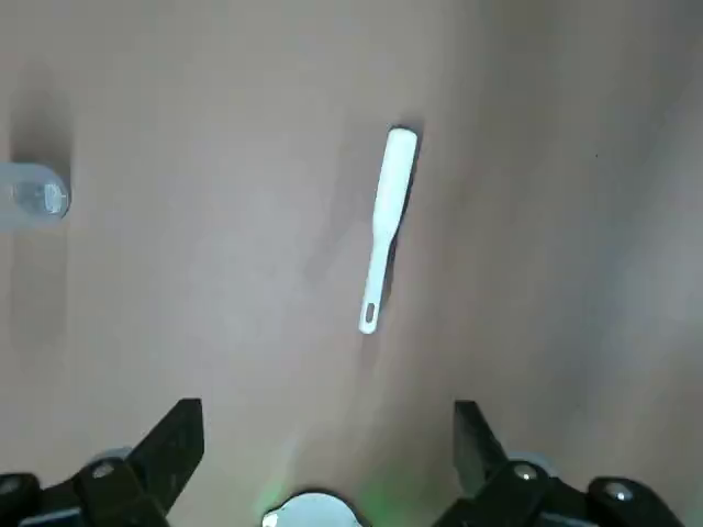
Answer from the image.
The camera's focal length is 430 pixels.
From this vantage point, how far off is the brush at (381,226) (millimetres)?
584

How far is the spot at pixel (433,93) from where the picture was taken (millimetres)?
590

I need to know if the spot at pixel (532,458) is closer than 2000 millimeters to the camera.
yes

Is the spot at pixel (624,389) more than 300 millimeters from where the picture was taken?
yes

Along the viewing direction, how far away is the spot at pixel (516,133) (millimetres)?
599

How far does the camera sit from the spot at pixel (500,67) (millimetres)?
580

